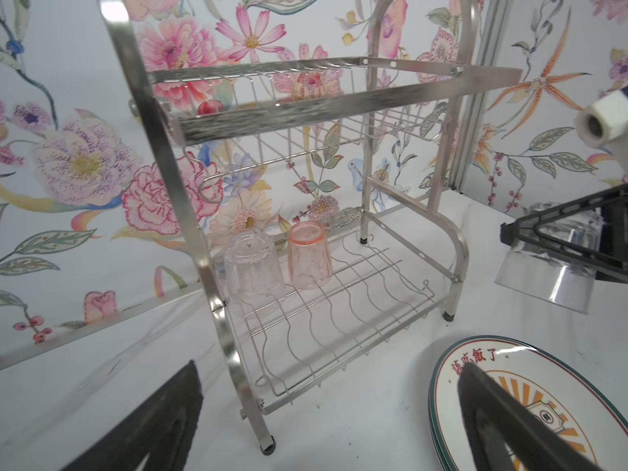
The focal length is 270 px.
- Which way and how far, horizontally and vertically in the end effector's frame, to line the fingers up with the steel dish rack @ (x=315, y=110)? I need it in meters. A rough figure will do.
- 0.01m left, then 0.08m up
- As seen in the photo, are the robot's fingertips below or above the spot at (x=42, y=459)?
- above
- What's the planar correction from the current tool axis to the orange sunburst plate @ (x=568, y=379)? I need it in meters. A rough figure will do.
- 0.29m right, then 0.21m down
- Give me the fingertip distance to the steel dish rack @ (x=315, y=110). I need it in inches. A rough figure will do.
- roughly 5in
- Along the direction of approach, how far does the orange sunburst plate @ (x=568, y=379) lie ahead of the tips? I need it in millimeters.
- roughly 144mm
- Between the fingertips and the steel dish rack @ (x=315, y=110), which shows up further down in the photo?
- the fingertips
